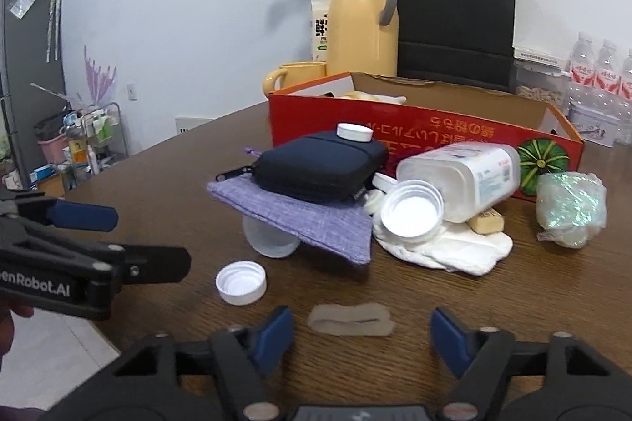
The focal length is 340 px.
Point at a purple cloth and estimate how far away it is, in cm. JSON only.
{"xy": [337, 227], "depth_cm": 19.2}
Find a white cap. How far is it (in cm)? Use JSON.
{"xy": [241, 281], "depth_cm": 18.8}
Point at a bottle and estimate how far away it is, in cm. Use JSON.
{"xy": [583, 55], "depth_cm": 54.8}
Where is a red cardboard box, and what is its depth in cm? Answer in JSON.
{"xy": [441, 114], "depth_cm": 28.6}
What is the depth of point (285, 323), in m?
0.12
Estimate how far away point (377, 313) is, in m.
0.18
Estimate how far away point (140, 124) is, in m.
1.35
